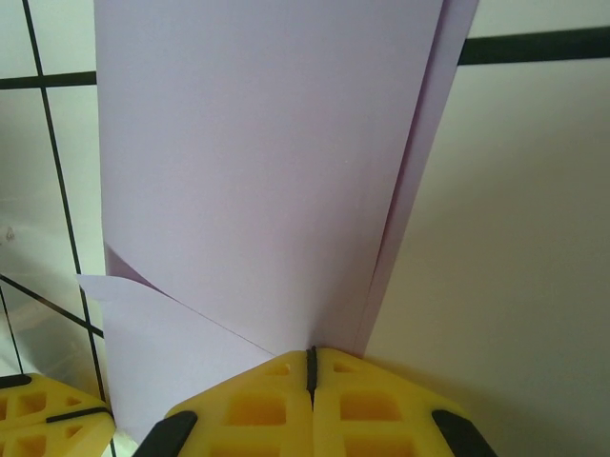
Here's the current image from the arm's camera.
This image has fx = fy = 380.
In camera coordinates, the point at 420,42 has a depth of 63 mm.
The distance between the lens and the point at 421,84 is 64 mm.
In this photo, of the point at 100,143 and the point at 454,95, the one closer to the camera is the point at 454,95.
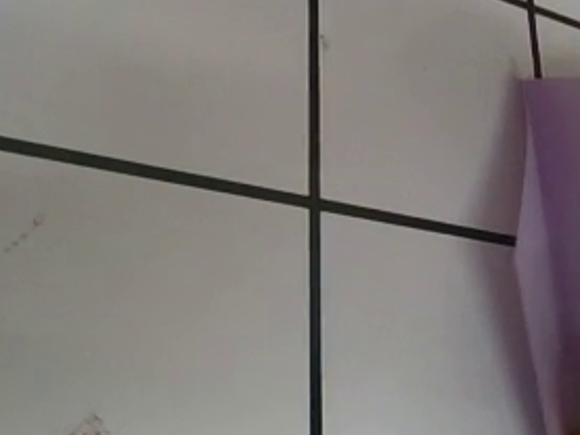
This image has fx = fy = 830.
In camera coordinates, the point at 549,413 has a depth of 265 mm.
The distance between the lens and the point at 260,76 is 252 mm.
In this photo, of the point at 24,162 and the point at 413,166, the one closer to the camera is the point at 24,162.
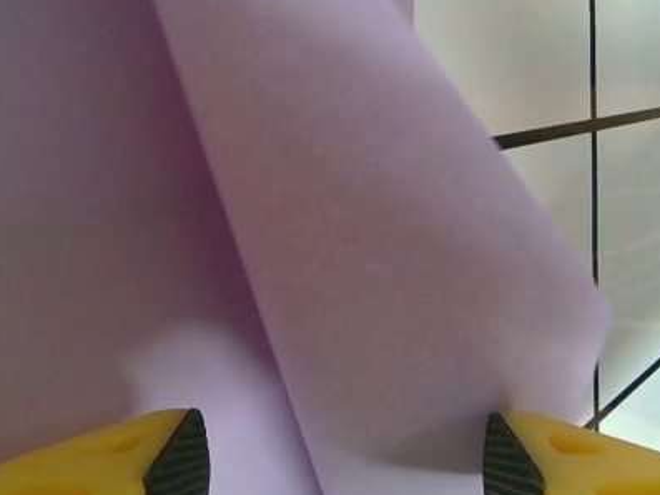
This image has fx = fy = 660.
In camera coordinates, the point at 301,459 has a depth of 130 mm.
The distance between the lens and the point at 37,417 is 93 mm.
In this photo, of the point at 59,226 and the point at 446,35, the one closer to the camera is the point at 59,226.
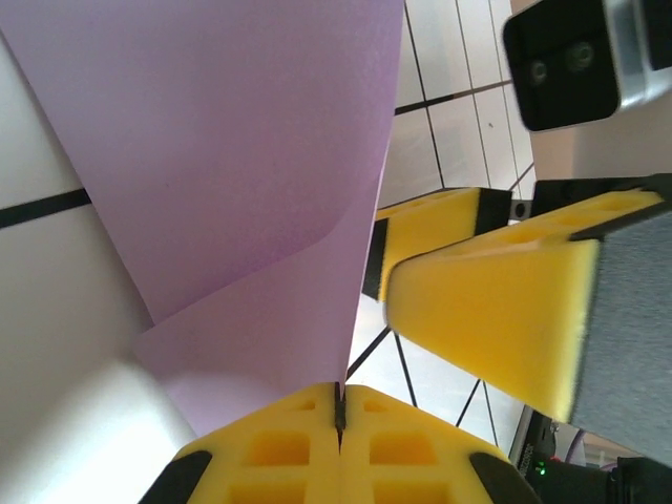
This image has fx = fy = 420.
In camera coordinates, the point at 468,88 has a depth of 330 mm.
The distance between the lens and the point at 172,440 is 114 mm.
